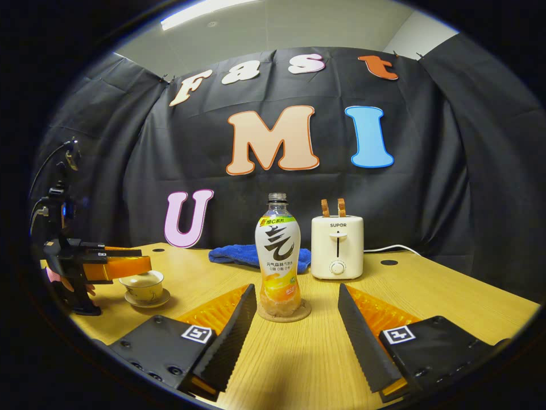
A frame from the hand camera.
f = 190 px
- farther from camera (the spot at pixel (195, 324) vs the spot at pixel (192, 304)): The spot at pixel (192, 304).
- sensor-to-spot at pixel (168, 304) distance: 26.2 cm.
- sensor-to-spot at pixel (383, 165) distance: 66.4 cm.
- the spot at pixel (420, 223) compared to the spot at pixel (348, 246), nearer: The spot at pixel (348, 246).
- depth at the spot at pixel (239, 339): 8.3 cm.
